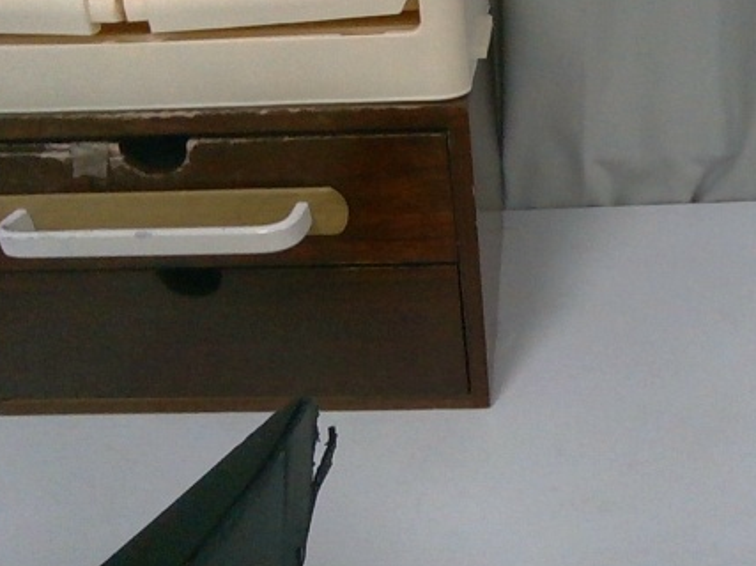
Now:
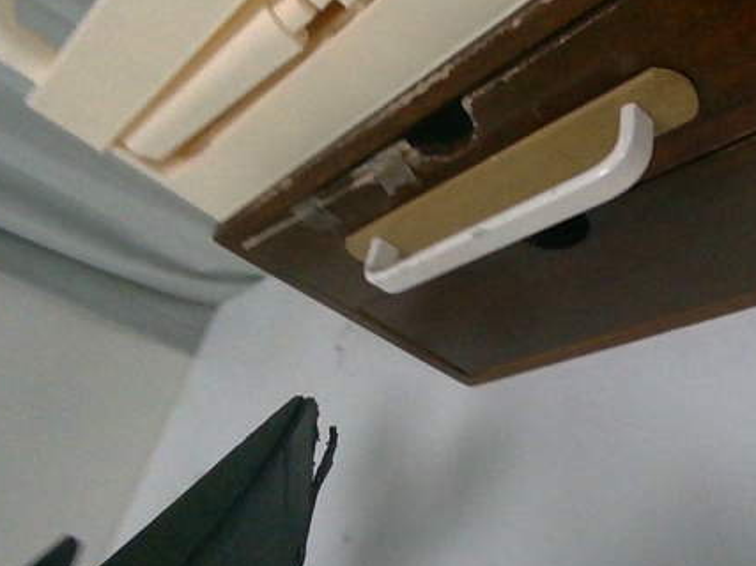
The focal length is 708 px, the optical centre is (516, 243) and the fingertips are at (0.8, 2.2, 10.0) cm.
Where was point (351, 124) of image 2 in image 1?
[81, 108]
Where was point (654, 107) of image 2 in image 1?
[317, 213]
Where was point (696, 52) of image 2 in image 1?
[361, 192]
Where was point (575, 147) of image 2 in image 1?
[250, 212]
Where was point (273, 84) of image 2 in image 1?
[39, 42]
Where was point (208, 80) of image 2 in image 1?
out of view
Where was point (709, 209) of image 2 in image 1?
[313, 309]
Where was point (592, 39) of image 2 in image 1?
[304, 149]
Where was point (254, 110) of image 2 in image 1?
[1, 48]
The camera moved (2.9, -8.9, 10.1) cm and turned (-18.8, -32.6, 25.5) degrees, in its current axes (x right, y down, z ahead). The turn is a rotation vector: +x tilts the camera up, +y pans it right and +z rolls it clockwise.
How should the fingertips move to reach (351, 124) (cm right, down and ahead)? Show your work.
Same point in image 1: (81, 108)
Lens distortion: small
With the camera's turn undone = (81, 108) rotated by (18.8, 32.6, -25.5) degrees = (444, -2)
Parallax in y = -2 - 124 = -126 px
Pixels from centre = -2 - 243 = -245 px
Depth = (focal length * move down - pixels from centre * move ahead) / parallax = (708 * (-8.9) - (-245) * 10.1) / (-126) = (-6301.2 - (-2474.5)) / (-126) = -3826.7 / (-126) = 30.4 cm
Right of the camera = (x - centre x) * depth / focal length = (351 - 516) * 30.4 / 708 = -7.1 cm
Down from the camera = (y - centre y) * depth / focal length = (124 - 243) * 30.4 / 708 = -5.1 cm
Offset = (right, down, depth) - fingertips = (-7.1, -5.1, 30.4) - (0.8, 2.2, 10.0) = (-7.9, -7.3, 20.4) cm
If I closed now, would that point be between the fingertips? no
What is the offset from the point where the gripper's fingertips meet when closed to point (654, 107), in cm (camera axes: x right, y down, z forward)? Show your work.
Same point in image 1: (317, 213)
Lens distortion: small
With the camera's turn undone = (317, 213) rotated by (18.8, 32.6, -25.5) degrees = (672, -28)
Parallax in y = -28 - 107 = -135 px
Pixels from centre = -28 - 243 = -271 px
Depth = (focal length * move down - pixels from centre * move ahead) / parallax = (708 * (-8.9) - (-271) * 10.1) / (-135) = (-6301.2 - (-2737.1)) / (-135) = -3564.1 / (-135) = 26.4 cm
Right of the camera = (x - centre x) * depth / focal length = (654 - 516) * 26.4 / 708 = 5.1 cm
Down from the camera = (y - centre y) * depth / focal length = (107 - 243) * 26.4 / 708 = -5.1 cm
Offset = (right, down, depth) - fingertips = (5.1, -5.1, 26.4) - (0.8, 2.2, 10.0) = (4.3, -7.3, 16.4) cm
If I closed now, would that point be between the fingertips? no
